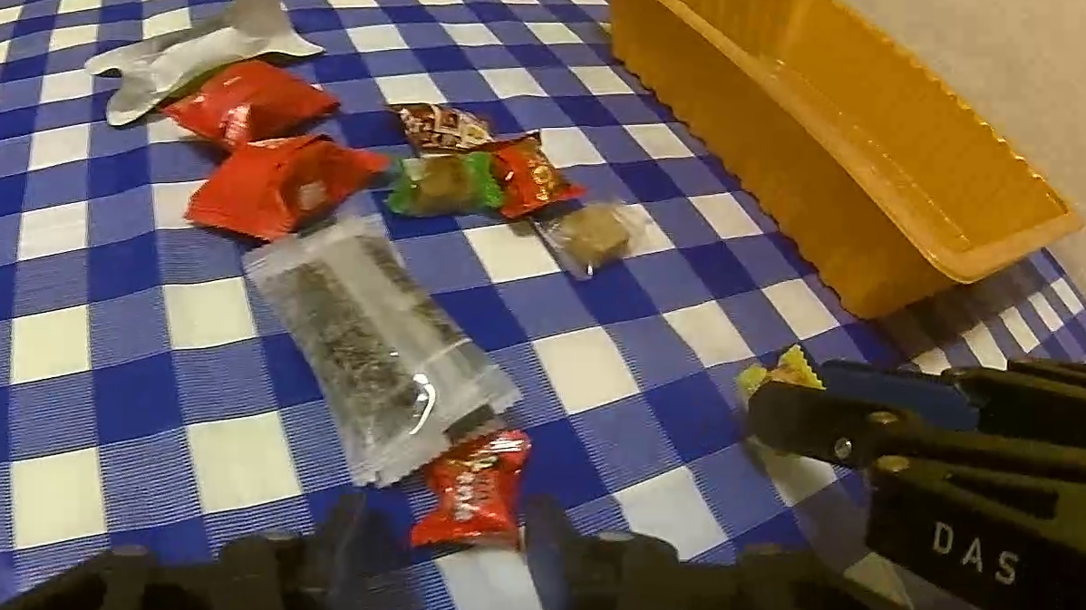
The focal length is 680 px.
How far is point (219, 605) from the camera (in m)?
0.08
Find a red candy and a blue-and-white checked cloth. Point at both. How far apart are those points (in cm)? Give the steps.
Red candy: pixel (477, 478), depth ≈ 17.1 cm
Blue-and-white checked cloth: pixel (4, 367), depth ≈ 17.9 cm
Offset in the image plane ≈ 15.0 cm
Depth offset = 17.9 - 17.1 = 0.8 cm
Total distance = √(offset in the image plane² + depth offset²) = √(15.0² + 0.8²) = 15.0 cm
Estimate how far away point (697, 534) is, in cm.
18.1
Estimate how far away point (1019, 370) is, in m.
0.15
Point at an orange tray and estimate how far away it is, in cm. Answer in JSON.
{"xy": [739, 24], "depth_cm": 38.7}
